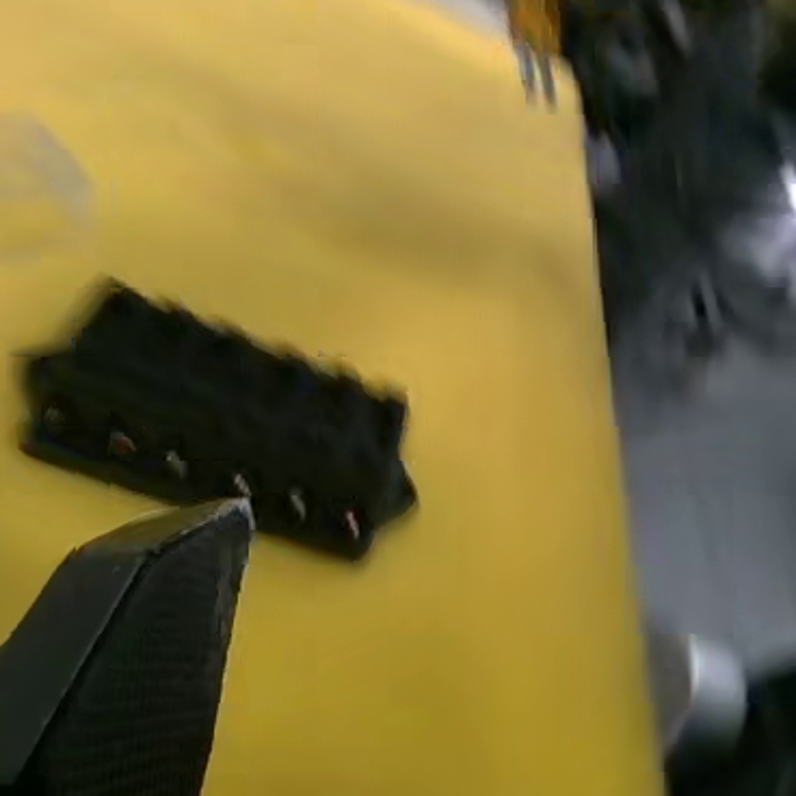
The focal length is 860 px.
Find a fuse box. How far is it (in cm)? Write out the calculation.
Location: (219, 418)
Endpoints: (31, 353), (417, 494)
Apparent size = √((417 − 31)² + (494 − 353)²) = 411 px
Actual size ≈ 10.2 cm
Distance from the camera = focal length × actual size / apparent size = 860 × 10.2 / 411 = 21.3 cm
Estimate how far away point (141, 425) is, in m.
0.203
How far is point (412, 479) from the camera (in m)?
0.247
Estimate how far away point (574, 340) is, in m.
0.331
